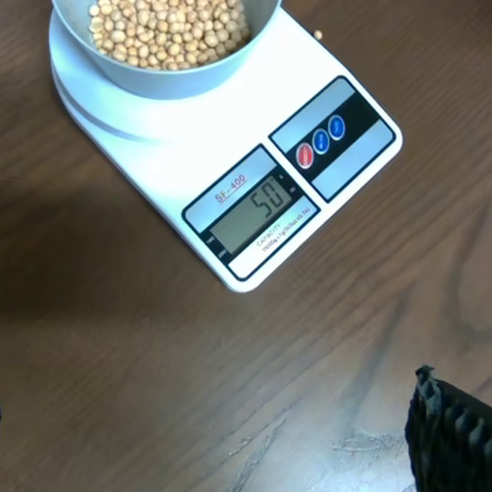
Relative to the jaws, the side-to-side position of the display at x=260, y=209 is 1.3 inches right.
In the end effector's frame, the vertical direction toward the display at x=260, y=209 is down.
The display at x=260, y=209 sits 10.5 inches from the camera.
